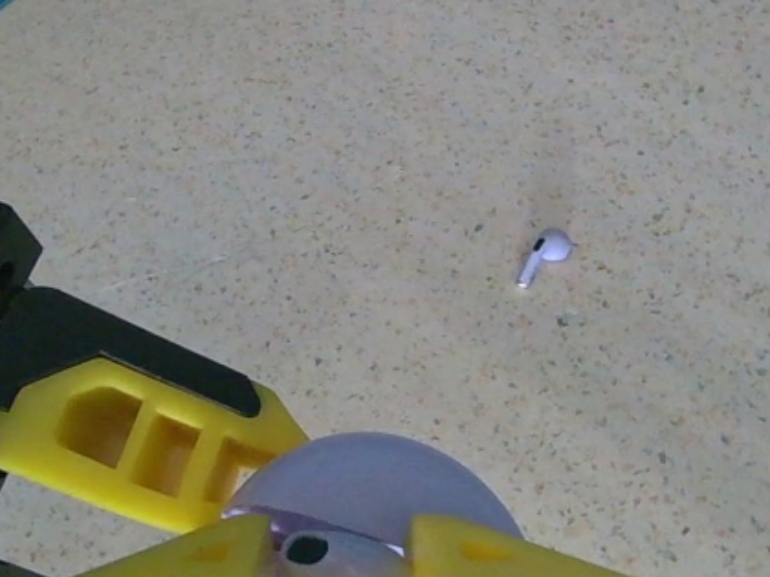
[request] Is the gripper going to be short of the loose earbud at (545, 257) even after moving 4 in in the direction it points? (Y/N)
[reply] Y.
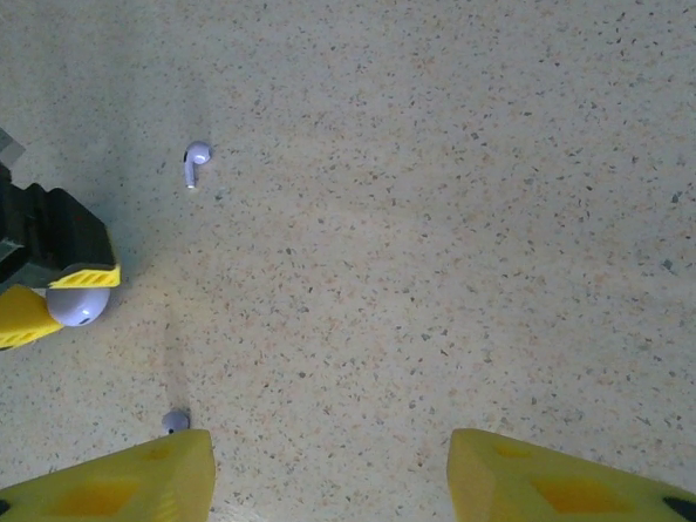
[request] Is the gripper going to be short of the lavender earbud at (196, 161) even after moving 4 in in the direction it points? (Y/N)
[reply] Y.
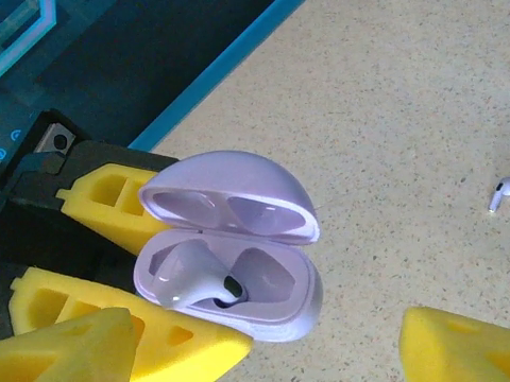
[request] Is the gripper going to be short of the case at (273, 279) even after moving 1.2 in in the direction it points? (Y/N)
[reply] N.
